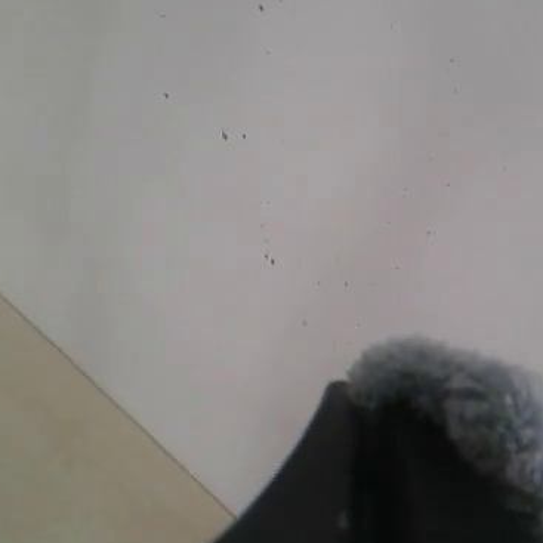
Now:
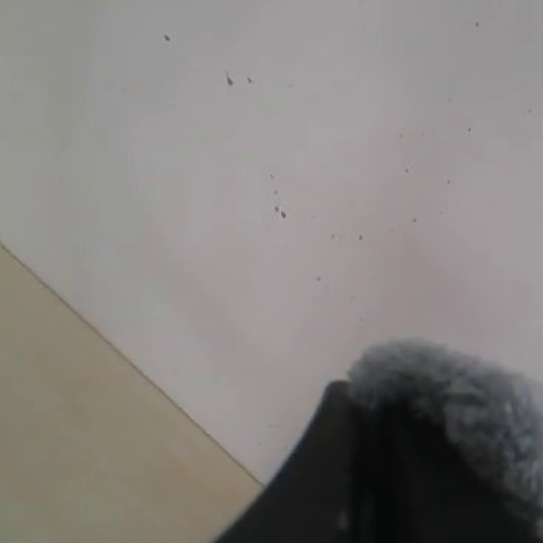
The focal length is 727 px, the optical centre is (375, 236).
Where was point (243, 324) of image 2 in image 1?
[231, 366]
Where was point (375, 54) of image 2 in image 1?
[360, 113]
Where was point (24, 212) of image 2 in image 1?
[18, 257]
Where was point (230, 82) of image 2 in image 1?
[224, 137]
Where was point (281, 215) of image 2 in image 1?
[270, 261]
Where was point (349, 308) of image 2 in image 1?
[334, 350]
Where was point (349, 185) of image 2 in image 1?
[336, 233]
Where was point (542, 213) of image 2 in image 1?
[514, 261]
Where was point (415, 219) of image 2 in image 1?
[396, 266]
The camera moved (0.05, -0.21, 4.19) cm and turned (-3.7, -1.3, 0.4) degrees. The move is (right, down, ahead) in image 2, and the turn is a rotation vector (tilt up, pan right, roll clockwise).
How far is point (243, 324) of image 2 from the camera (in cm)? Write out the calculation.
Match in image 1: (231, 366)
Lens distortion: small
With the camera's turn undone = (231, 366) rotated by (3.7, 1.3, -0.4) degrees = (250, 319)
Disparity in x = 250 - 243 = 7 px, too small to triangulate
Depth by eye ≈ 78.7 cm
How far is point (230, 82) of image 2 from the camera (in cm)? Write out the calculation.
Match in image 1: (224, 137)
Lens distortion: small
With the camera's turn undone = (224, 137) rotated by (3.7, 1.3, -0.4) degrees = (239, 90)
Disparity in x = 239 - 230 = 9 px, too small to triangulate
Depth by eye ≈ 71.1 cm
